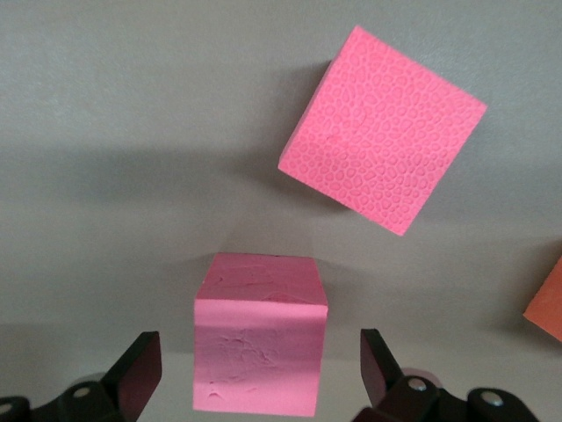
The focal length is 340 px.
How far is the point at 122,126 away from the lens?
0.19 m

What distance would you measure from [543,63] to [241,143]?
16.9cm

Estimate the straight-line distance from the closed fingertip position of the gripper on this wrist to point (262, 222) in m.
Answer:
0.07

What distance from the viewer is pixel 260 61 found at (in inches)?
7.09

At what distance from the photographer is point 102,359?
0.22m

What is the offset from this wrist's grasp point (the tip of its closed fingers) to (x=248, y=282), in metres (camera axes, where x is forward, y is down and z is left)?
(0.001, -0.026, 0.006)

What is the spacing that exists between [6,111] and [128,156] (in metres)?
0.07

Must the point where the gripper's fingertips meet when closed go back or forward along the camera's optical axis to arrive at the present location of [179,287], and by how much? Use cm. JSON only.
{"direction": "forward", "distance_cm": 4.4}

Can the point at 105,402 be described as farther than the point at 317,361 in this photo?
No

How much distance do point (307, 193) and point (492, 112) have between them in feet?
0.37

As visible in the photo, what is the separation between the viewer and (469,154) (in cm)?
19.2

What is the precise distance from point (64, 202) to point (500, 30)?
0.848 ft

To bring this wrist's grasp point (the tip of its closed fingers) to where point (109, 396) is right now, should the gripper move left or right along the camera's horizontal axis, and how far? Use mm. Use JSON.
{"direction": "left", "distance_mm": 45}

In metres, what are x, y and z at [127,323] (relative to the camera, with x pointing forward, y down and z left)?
(0.213, 0.070, 0.098)

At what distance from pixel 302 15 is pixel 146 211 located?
5.41 inches

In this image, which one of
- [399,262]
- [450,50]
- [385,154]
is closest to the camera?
[385,154]

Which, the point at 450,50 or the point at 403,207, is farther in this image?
the point at 450,50

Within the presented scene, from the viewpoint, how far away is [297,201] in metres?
0.20

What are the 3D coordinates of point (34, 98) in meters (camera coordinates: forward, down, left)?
(0.183, -0.062, 0.135)

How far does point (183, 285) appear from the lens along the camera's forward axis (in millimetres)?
208

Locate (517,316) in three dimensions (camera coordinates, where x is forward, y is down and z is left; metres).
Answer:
(0.215, 0.067, -0.150)

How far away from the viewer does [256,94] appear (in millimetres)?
184

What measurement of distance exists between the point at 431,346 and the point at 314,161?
0.529 ft

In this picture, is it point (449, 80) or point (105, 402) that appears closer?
point (105, 402)

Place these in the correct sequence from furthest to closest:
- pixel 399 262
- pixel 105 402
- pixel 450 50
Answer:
pixel 399 262
pixel 450 50
pixel 105 402

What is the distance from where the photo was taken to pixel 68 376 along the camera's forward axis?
222 millimetres

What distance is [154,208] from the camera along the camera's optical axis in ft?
0.65
